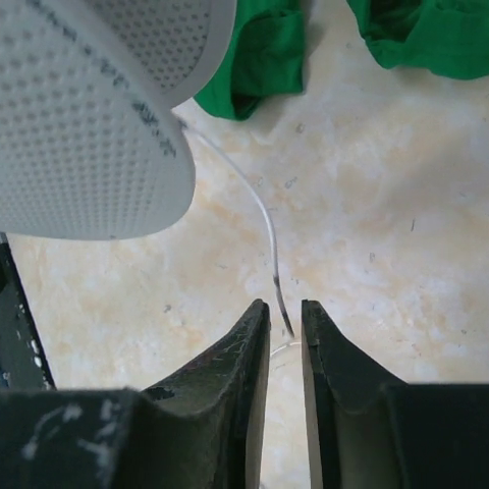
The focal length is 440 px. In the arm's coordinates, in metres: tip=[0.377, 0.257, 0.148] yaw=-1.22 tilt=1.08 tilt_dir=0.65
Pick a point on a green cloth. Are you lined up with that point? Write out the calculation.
Green cloth: at (258, 73)
Going straight down, the gripper lands at: (393, 308)
Offset right in the picture ≈ -0.088 m
Offset up in the picture ≈ 0.162 m
Picture right, in the arm's axes = (cos(yaw), sin(yaw)) = (cos(-1.22), sin(-1.22)) = (0.344, -0.939)
Picture up, in the arm's axes = (-sin(yaw), cos(yaw)) = (0.939, 0.344)
Move = offset right · picture right + offset up · picture up = -0.088 · (0.344, -0.939) + 0.162 · (0.939, 0.344) = (0.122, 0.138) m
Target = tip + move = (0.377, 0.257) + (0.122, 0.138) = (0.499, 0.395) m
Length of the move = √(0.122² + 0.138²) = 0.184 m
Lined up (within 0.02 m)? 0.184 ≥ 0.02, so no
